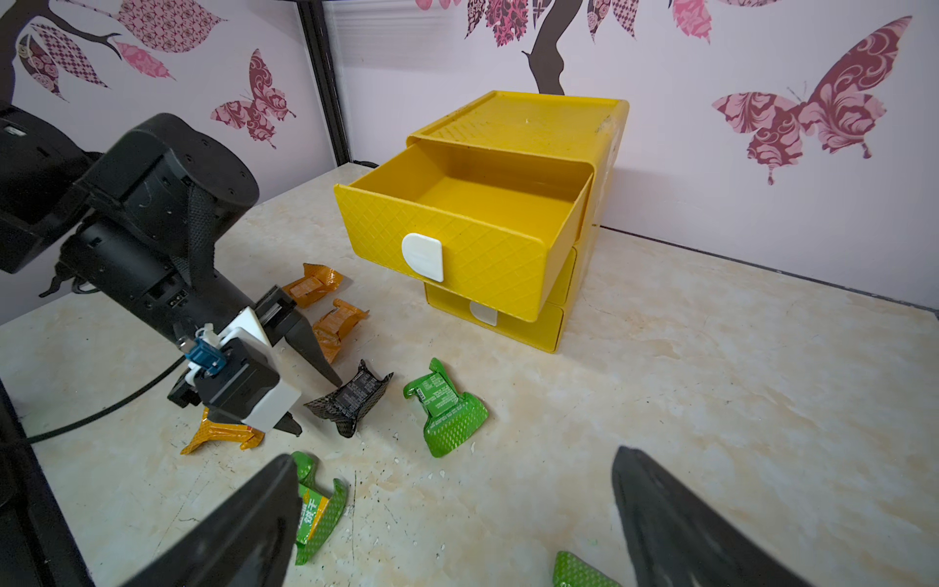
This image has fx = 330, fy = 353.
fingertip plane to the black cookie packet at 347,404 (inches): 7.6
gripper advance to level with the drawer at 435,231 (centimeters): 16.8
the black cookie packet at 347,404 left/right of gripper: left
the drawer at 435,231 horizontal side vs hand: left
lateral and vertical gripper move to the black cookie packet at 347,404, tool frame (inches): left 4.7, then down 6.9
